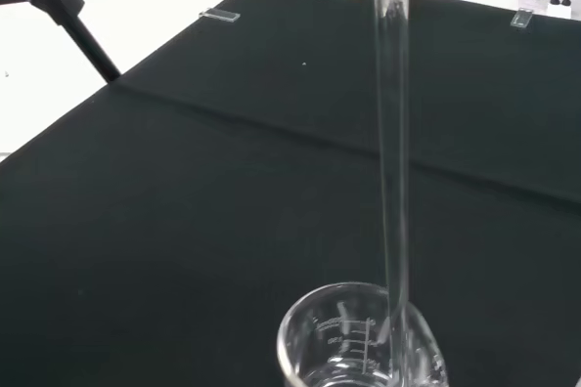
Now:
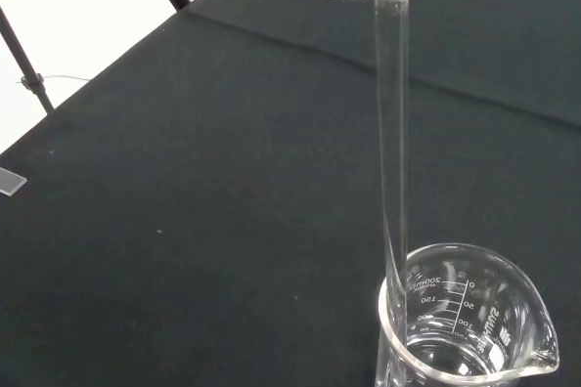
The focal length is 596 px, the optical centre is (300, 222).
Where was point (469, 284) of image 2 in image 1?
[370, 322]
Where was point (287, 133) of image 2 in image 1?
[210, 194]
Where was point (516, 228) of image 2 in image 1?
[426, 273]
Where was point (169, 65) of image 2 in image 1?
[97, 135]
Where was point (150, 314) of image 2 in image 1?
[66, 376]
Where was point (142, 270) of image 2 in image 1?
[60, 333]
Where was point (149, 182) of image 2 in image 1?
[71, 246]
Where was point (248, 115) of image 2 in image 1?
[174, 179]
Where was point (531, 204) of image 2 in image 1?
[440, 251]
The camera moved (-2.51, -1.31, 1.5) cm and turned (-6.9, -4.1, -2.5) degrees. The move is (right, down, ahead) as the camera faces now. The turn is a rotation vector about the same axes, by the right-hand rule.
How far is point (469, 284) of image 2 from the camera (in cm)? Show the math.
In image 1: (370, 322)
Lens distortion: small
With the camera's turn undone = (370, 322) rotated by (6.9, 4.1, 2.5) degrees = (410, 254)
Shift in x = 410 - 469 = -59 px
Pixels from centre = 410 - 300 = 110 px
Depth = (focal length · move right - pixels from centre · move ahead) / shift = (596 · (-2.51) - 110 · 1.5) / (-59) = (-1495.96 - 165) / (-59) = -1660.96 / (-59) = 28.2 cm
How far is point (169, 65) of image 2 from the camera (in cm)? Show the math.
In image 1: (97, 135)
Lens distortion: small
With the camera's turn undone = (97, 135) rotated by (6.9, 4.1, 2.5) degrees = (145, 55)
Shift in x = 145 - 169 = -24 px
Pixels from centre = 145 - 300 = -155 px
Depth = (focal length · move right - pixels from centre · move ahead) / shift = (596 · (-2.51) - (-155) · 1.5) / (-24) = (-1495.96 - (-232.5)) / (-24) = -1263.46 / (-24) = 52.6 cm
